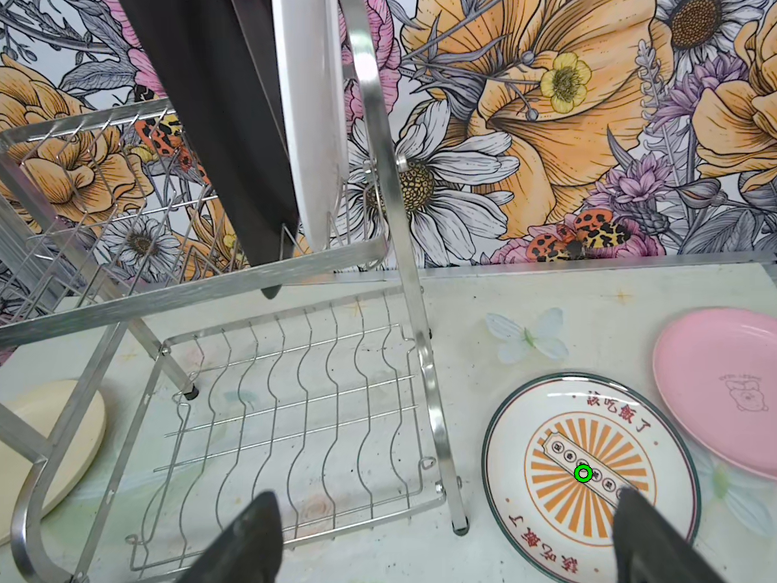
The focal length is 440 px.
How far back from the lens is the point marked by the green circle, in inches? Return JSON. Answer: {"value_in": 17.1}
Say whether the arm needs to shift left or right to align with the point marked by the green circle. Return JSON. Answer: {"value": "right"}
